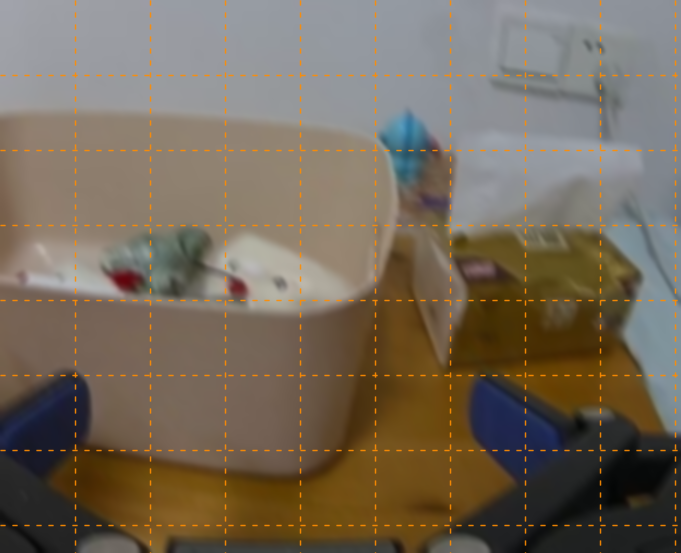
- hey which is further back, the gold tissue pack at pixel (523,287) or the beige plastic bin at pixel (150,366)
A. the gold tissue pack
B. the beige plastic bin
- A. the gold tissue pack
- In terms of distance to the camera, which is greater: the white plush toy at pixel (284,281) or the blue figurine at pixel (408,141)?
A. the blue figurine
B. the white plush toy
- A. the blue figurine
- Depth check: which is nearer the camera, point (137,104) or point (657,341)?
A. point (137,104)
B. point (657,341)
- B. point (657,341)
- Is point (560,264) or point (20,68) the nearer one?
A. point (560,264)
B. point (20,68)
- A. point (560,264)
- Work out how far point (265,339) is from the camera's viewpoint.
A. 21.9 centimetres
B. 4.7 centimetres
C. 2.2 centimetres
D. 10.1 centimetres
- A. 21.9 centimetres
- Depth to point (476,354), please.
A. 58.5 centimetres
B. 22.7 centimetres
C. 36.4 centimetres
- C. 36.4 centimetres
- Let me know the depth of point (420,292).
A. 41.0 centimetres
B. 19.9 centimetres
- A. 41.0 centimetres
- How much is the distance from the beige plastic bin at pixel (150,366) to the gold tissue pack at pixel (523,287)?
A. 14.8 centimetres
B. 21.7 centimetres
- B. 21.7 centimetres
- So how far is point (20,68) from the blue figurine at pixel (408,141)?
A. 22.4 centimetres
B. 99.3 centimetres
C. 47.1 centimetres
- C. 47.1 centimetres
